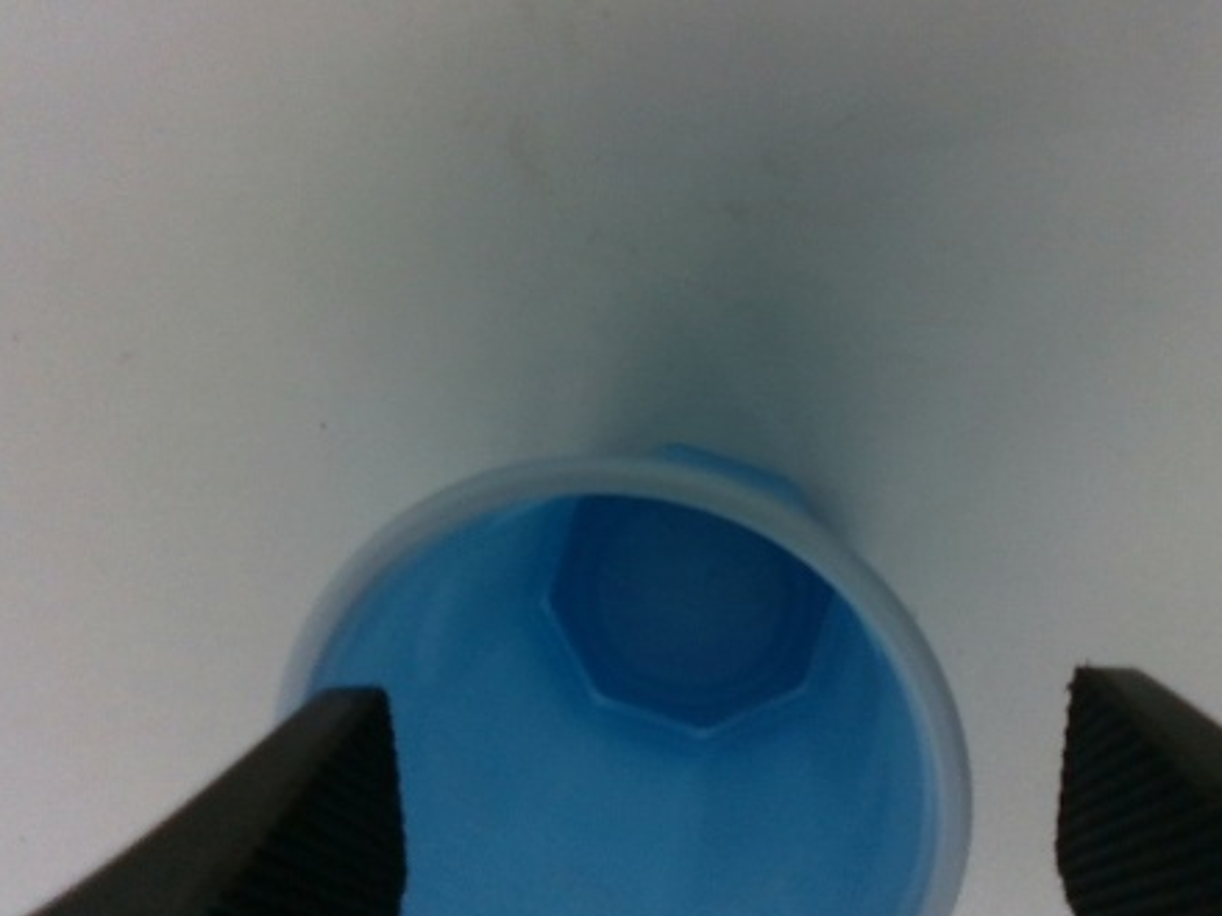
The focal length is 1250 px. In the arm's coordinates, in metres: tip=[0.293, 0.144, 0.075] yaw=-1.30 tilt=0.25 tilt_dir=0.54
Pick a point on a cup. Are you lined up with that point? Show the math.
Cup: pixel (627, 728)
Spot straight below the gripper: (754, 644)
Error right in the image ≈ -0.019 m
Error up in the image ≈ -0.013 m
Image right, in the arm's axes = (cos(yaw), sin(yaw)) = (cos(-1.30), sin(-1.30)) = (0.267, -0.964)
Image up, in the arm's axes = (-sin(yaw), cos(yaw)) = (0.964, 0.267)
Move = error right × image right + error up × image up = -0.019 × (0.267, -0.964) + (-0.013) × (0.964, 0.267) = (-0.018, 0.015) m
New position = tip + move = (0.293, 0.144) + (-0.018, 0.015) = (0.275, 0.159) m
Length of the move = √((-0.018)² + 0.015²) = 0.023 m
Lined up (within 0.02 m)? 0.023 ≥ 0.02, so no
